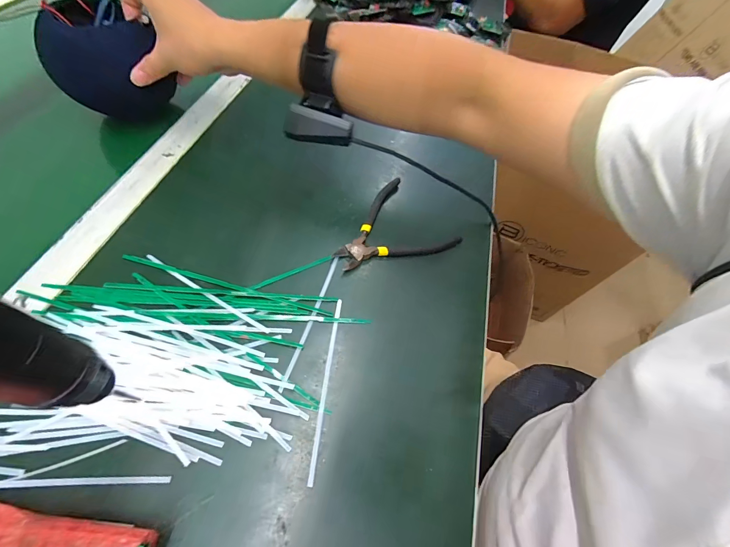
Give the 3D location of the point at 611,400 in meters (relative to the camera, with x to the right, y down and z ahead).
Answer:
(0.183, 0.095, 0.240)

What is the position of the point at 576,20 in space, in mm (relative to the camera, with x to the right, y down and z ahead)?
(542, -649, 829)

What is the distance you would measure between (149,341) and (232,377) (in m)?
0.08

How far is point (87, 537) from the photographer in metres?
0.19

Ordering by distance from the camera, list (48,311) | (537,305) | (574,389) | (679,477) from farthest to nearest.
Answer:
(537,305), (574,389), (48,311), (679,477)

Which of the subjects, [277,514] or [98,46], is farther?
[98,46]

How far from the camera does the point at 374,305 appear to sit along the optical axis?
1.082ft

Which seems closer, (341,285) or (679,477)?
(679,477)

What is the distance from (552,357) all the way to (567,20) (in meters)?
1.14

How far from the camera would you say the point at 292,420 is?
0.26 m

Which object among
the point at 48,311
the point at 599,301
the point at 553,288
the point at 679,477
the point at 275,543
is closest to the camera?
the point at 679,477

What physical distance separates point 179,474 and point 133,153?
0.43m

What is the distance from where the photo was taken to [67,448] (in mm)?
236

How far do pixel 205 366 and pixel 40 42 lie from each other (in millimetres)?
396

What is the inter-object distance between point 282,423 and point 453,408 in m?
0.15

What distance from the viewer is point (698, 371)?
0.20 m

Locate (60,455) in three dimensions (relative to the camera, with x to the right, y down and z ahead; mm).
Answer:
(-220, 132, 234)

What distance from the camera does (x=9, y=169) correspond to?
0.42 m

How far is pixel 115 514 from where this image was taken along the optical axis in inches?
8.75

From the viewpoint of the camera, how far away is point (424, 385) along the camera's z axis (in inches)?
11.67

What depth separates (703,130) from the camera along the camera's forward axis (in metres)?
0.19

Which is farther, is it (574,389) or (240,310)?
(574,389)
